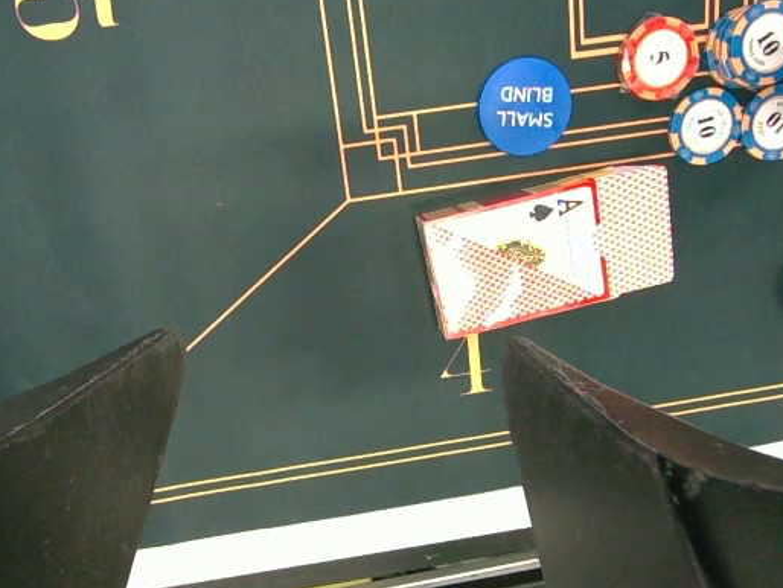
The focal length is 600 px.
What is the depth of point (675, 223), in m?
0.331
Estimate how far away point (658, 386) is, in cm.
35.7
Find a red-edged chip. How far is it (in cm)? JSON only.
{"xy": [658, 52], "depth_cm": 29.9}
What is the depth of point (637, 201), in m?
0.305
